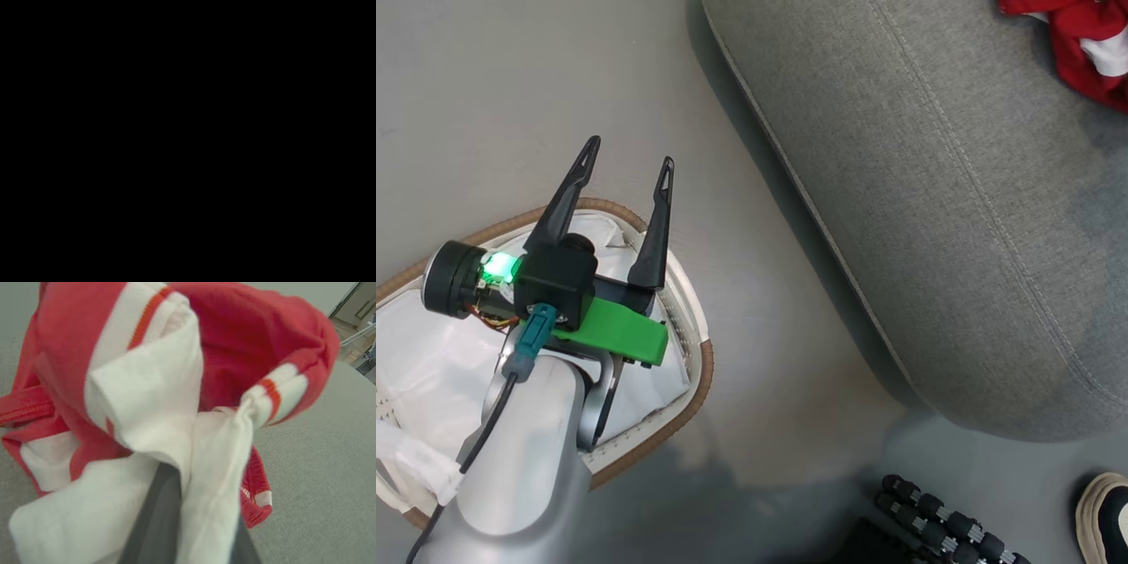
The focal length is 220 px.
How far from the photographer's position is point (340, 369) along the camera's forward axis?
572 millimetres

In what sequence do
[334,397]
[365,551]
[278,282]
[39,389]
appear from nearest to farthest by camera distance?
[39,389] < [365,551] < [334,397] < [278,282]

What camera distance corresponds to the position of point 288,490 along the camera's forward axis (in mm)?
228

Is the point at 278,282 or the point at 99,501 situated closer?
the point at 99,501

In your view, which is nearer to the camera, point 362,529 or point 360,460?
point 362,529

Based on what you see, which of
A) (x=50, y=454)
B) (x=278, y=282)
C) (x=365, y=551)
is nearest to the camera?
(x=50, y=454)

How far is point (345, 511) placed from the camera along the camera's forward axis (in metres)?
0.244

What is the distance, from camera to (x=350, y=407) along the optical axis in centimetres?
42.7

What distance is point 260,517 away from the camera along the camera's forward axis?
16.0 centimetres

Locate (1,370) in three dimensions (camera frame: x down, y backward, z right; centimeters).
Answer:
(-5.0, -19.2, -17.8)

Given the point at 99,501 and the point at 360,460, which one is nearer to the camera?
the point at 99,501

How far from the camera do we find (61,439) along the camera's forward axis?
0.366ft

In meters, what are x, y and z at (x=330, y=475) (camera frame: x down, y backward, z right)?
(0.065, -0.271, 0.176)

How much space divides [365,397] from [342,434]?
246 mm

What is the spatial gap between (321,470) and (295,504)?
78 millimetres

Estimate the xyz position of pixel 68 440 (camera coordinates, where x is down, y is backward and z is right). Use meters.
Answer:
(0.009, -0.113, -0.064)

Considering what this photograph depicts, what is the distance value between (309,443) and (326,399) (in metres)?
0.159

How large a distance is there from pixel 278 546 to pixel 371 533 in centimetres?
14.2

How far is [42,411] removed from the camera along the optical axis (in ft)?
0.436

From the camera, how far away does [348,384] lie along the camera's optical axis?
1.706ft

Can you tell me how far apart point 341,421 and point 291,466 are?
0.629 feet

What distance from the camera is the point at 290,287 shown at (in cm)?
66.1

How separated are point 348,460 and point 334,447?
24 mm
